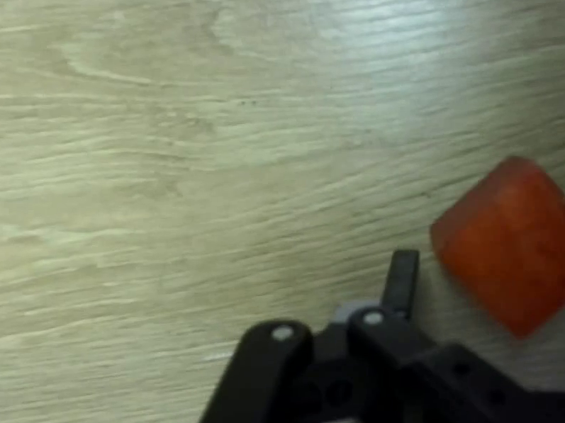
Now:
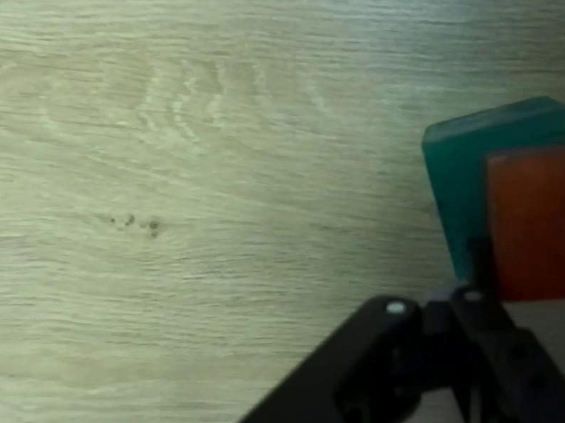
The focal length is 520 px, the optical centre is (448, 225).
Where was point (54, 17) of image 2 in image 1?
hidden
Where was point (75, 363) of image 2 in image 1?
out of view
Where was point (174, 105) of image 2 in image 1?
out of view
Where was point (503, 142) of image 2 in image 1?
moved
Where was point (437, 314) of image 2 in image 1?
on the gripper
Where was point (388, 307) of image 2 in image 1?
on the gripper
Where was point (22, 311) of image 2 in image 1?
out of view
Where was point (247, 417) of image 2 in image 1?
on the gripper
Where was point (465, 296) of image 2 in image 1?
on the gripper
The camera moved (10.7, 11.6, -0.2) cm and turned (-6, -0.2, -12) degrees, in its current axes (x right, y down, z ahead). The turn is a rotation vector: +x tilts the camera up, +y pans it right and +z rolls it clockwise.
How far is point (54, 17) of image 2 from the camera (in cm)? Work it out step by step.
Same point in image 1: hidden, so can't triangulate
Depth by eye ≈ 20.4 cm
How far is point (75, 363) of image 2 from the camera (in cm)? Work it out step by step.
Same point in image 1: out of view, so can't triangulate
Depth by eye ≈ 25.1 cm
